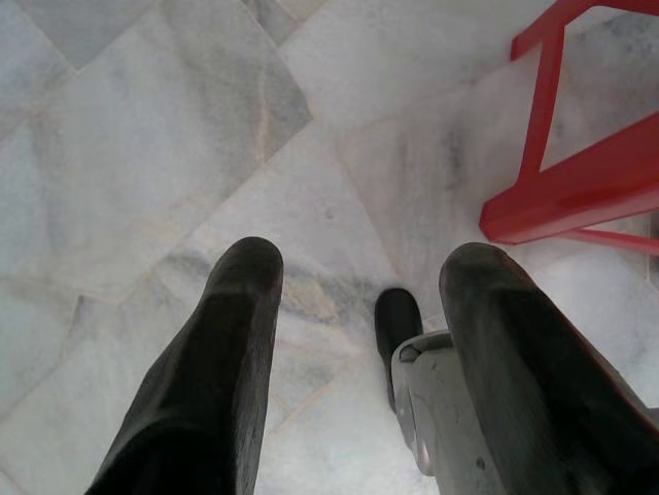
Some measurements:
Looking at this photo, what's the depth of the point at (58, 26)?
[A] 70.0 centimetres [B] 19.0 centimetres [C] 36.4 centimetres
A

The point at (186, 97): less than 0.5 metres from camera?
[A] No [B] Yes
A

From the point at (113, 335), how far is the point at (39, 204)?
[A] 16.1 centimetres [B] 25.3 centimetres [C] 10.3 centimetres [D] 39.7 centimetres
B

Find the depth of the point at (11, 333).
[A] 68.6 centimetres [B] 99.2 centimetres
A

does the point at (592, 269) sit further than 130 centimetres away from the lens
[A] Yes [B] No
B

